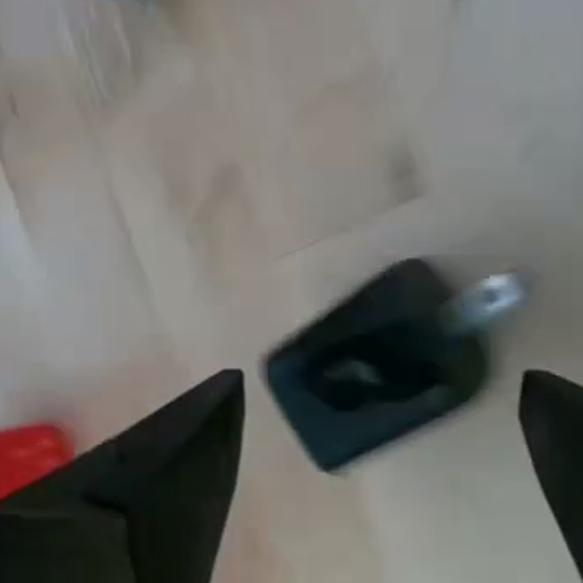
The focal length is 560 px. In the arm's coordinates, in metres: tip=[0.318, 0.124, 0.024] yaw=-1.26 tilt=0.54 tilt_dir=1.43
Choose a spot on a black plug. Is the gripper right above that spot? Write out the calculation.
Black plug: pixel (365, 371)
Spot straight below the gripper: (388, 384)
Gap right in the image ≈ -0.005 m
Gap up in the image ≈ 0.002 m
Image right, in the arm's axes = (cos(yaw), sin(yaw)) = (cos(-1.26), sin(-1.26)) = (0.306, -0.952)
Image up, in the arm's axes = (-sin(yaw), cos(yaw)) = (0.952, 0.306)
Move = gap right × image right + gap up × image up = -0.005 × (0.306, -0.952) + 0.002 × (0.952, 0.306) = (0.000, 0.005) m
Target = tip + move = (0.318, 0.124) + (0.000, 0.005) = (0.318, 0.129) m
Distance to move = √(0.000² + 0.005²) = 0.005 m
Lined up (within 0.02 m)? 0.005 < 0.02, so yes
